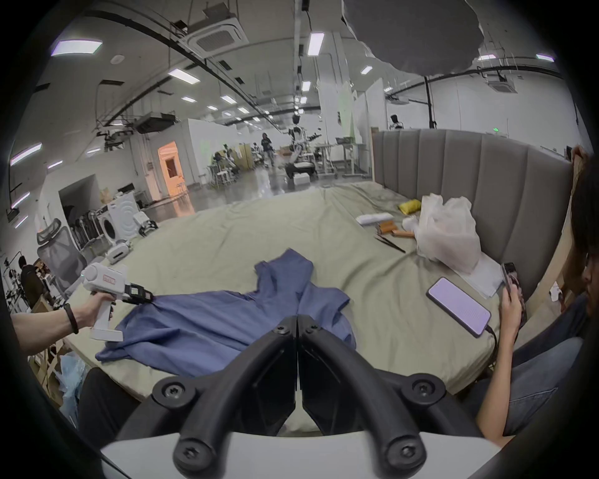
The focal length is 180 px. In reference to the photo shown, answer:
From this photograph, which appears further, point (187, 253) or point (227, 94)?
point (227, 94)

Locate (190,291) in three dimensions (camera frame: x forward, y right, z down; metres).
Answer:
(0.429, -0.312, 0.147)

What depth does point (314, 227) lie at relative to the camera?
66.0 cm

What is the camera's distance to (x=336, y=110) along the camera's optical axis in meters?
4.752

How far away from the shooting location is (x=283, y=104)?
6133mm

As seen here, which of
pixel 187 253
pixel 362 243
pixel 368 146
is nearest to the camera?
pixel 362 243

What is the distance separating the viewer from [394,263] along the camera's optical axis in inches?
16.65

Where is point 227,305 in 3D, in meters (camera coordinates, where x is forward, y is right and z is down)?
(0.380, -0.171, 0.154)

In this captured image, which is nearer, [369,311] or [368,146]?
[369,311]

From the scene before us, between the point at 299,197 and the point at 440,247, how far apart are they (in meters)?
0.814

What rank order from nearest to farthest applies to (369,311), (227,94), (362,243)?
(369,311)
(362,243)
(227,94)

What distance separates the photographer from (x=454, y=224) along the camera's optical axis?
316 mm

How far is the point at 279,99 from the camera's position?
19.684 feet

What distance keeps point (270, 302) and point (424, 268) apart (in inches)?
15.51

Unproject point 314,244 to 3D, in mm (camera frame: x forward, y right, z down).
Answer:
(558, 47, 16)

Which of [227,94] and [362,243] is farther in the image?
[227,94]

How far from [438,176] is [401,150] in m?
0.281

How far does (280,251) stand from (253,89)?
8.426 metres

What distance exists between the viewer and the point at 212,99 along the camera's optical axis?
5.300 meters

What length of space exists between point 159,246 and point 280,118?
7.525 meters

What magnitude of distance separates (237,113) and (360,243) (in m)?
8.228

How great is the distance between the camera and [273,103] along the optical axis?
19.983 feet

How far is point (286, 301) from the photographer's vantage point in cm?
37.5
